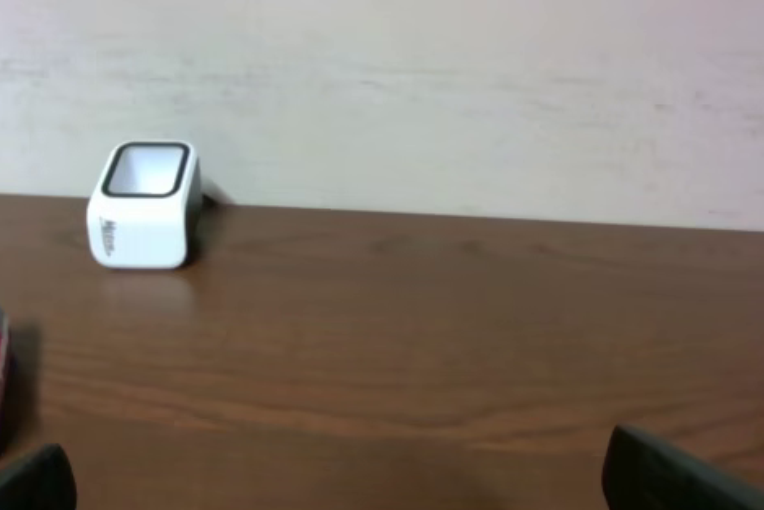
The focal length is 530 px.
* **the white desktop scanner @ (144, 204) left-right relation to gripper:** Left
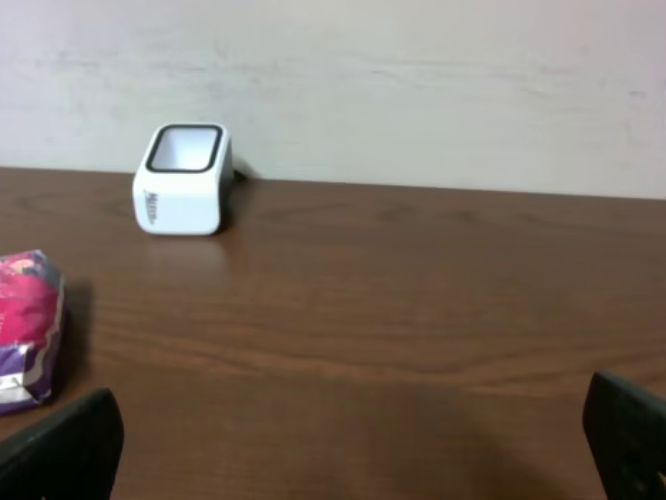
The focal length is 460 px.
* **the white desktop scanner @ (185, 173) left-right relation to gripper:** Left
